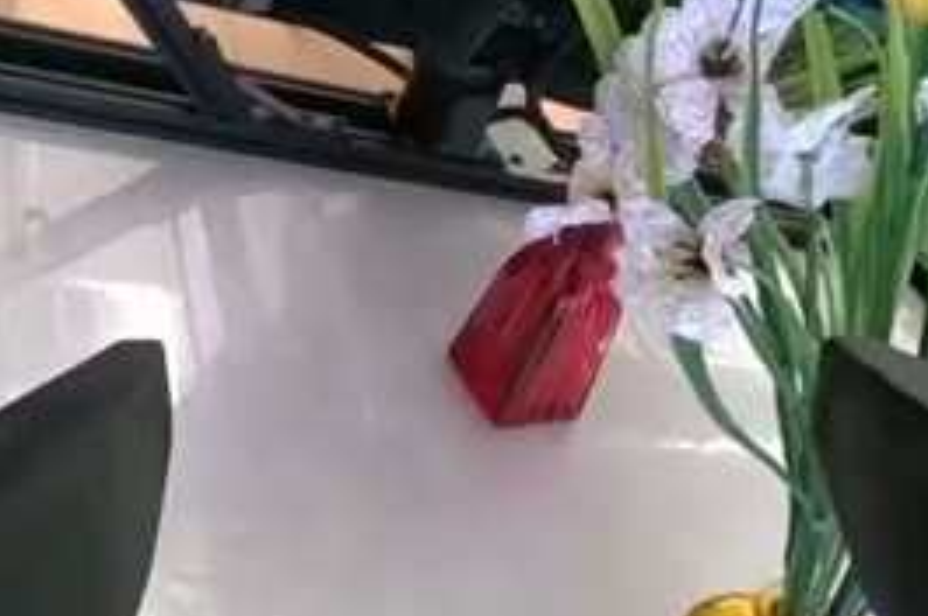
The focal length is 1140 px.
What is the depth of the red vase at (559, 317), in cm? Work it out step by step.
True size: about 6.1 cm
Endpoints: (495, 277), (608, 348)
Size in the image = sqrt((608 - 495)^2 + (348 - 277)^2) = 133 px
Distance = focal length * true size / size in the image = 1140 * 6.1 / 133 = 52.3 cm
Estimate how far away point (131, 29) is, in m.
0.73
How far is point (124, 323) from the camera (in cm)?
50.7
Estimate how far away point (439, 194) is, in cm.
70.1
